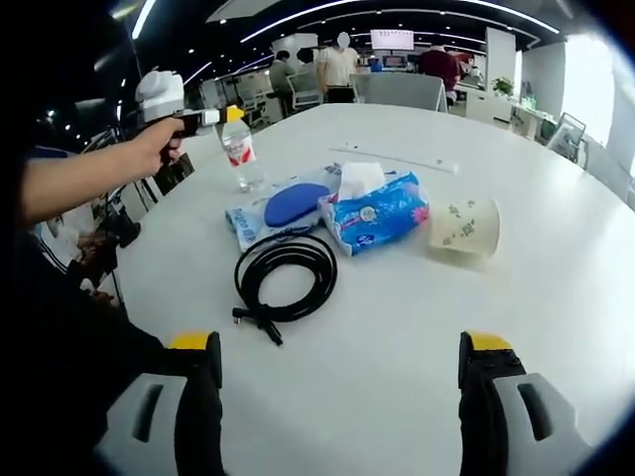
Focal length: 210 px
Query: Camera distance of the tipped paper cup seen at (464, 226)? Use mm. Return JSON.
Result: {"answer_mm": 198}
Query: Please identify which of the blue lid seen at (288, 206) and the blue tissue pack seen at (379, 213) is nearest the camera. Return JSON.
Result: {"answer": "blue tissue pack"}
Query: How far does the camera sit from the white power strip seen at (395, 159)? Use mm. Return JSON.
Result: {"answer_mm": 421}
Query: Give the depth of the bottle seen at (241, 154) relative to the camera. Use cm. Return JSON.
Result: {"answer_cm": 34.8}
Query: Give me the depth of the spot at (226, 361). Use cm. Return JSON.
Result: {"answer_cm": 18.0}
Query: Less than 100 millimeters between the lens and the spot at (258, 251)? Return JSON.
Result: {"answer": false}
